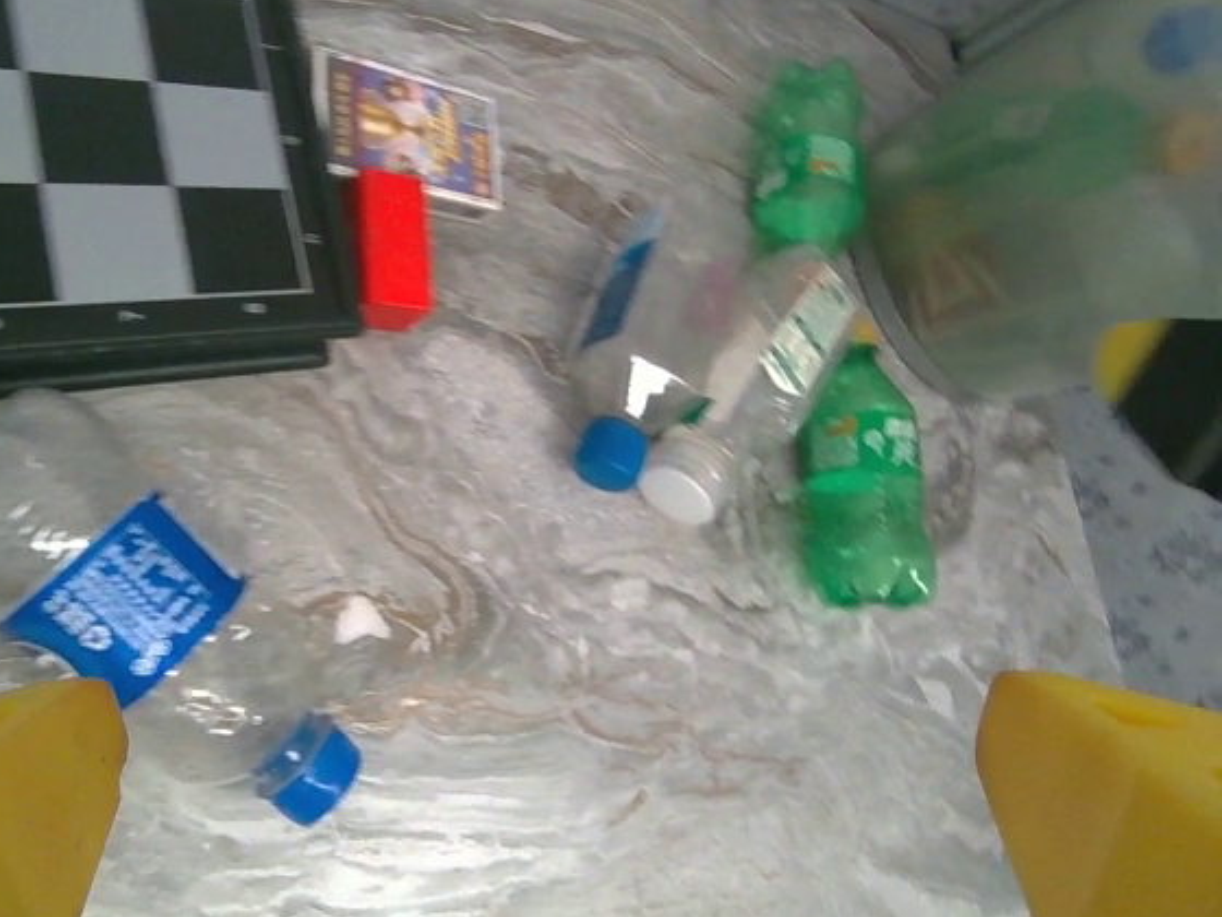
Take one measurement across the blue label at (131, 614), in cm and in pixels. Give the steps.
True span ~ 4.1 cm
Opposite edges: (77, 556), (178, 665)
Apparent span = sqrt((178 - 77)**2 + (665 - 556)**2) = 149 px
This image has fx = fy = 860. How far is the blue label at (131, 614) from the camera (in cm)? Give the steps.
Depth = focal length * true span / apparent span = 860 * 4.1 / 149 = 23.7 cm
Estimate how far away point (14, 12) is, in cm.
27.8
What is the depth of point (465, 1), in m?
0.444
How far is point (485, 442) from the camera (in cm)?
38.0
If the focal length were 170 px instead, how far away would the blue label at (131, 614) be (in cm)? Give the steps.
Depth = focal length * true span / apparent span = 170 * 4.1 / 149 = 4.7 cm
